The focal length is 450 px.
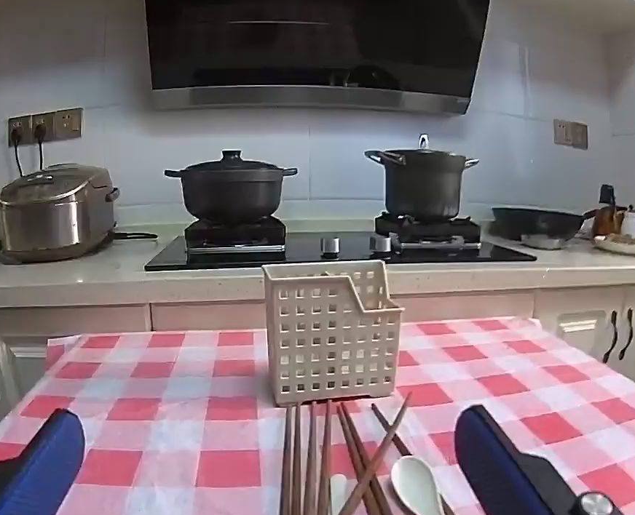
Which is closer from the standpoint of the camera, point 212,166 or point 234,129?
point 212,166

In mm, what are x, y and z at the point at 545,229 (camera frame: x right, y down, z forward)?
(666, -89, 1190)

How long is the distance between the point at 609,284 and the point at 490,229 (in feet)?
1.90

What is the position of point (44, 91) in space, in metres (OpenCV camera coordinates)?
(-0.821, -0.531, 1.131)

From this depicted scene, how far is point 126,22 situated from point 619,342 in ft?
5.32

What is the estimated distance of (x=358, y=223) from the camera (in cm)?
133.6

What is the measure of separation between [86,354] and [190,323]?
0.609ft

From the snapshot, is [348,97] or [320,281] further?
[348,97]

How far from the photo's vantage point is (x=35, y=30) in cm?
108.7

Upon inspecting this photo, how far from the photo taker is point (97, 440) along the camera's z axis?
38.9cm

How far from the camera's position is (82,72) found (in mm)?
1146

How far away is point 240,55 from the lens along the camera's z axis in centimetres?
107.8

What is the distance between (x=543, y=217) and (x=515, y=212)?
90 mm

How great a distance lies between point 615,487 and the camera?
301 millimetres

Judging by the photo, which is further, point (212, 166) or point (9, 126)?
point (9, 126)

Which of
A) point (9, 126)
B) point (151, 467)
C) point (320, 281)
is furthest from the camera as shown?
point (9, 126)

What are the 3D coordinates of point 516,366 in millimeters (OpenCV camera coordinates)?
(287, 149, 585)

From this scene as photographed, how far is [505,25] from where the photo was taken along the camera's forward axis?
134.3cm

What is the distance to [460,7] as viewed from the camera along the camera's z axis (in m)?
1.06

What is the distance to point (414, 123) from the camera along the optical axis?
134.9 cm

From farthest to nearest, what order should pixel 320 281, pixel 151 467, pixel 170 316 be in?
pixel 170 316 → pixel 320 281 → pixel 151 467

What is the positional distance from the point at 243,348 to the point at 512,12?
4.849 ft

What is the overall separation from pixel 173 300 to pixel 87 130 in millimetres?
793
